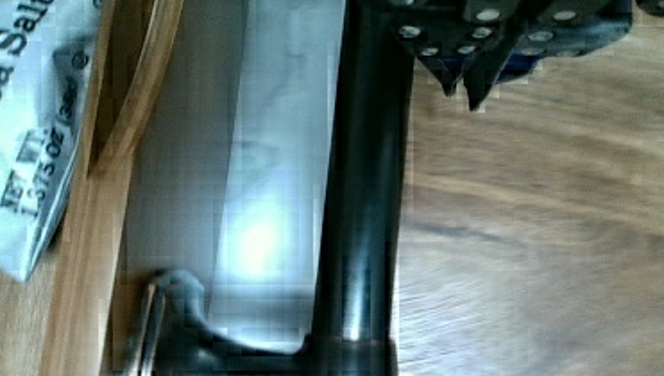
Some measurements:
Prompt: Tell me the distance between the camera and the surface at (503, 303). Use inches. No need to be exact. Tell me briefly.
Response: Depth: 8 inches.

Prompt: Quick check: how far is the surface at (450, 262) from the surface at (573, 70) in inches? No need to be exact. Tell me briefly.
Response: Roughly 4 inches in a straight line.

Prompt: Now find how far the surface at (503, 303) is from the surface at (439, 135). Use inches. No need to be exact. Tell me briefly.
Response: Looks like 3 inches.

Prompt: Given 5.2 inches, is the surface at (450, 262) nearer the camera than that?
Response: no

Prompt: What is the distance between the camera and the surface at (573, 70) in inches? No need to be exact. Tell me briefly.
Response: About 9 inches from the camera.

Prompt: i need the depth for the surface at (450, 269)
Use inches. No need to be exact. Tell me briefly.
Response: 8 inches from the camera.

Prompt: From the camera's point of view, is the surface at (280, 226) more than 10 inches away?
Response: no

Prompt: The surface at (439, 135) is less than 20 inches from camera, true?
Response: yes

